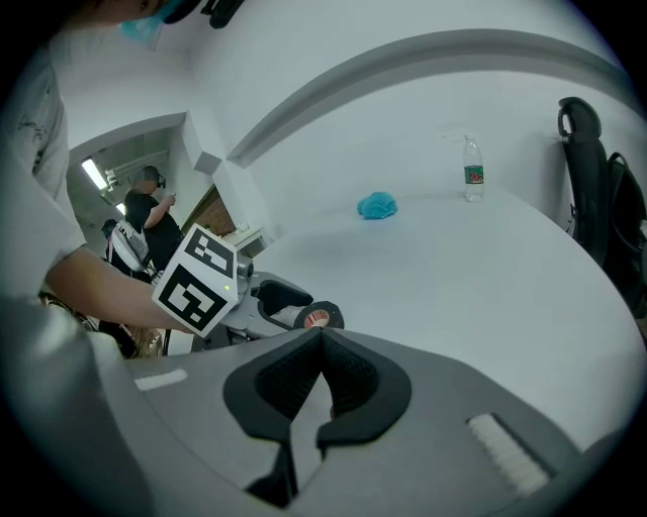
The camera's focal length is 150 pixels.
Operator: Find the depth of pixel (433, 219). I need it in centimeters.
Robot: 38
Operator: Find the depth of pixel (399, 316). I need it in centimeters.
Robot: 19
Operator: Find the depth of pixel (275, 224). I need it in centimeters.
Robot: 147
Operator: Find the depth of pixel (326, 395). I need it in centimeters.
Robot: 13
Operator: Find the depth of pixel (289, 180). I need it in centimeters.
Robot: 109
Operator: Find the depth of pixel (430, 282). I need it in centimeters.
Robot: 21
